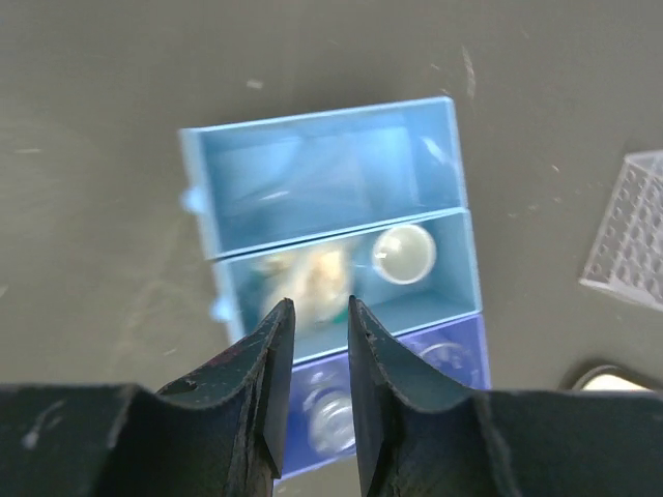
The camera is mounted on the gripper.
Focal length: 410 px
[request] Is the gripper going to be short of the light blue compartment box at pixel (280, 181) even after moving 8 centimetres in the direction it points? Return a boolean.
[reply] true
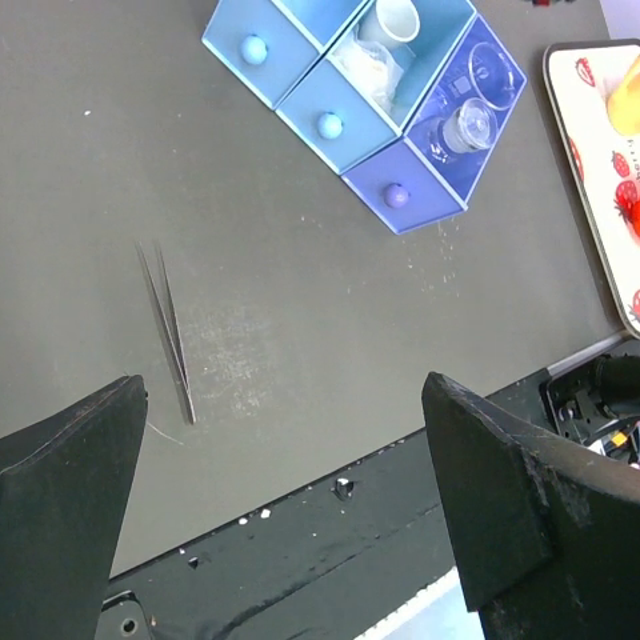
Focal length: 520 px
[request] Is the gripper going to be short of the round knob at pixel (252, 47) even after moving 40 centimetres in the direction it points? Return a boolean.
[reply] false
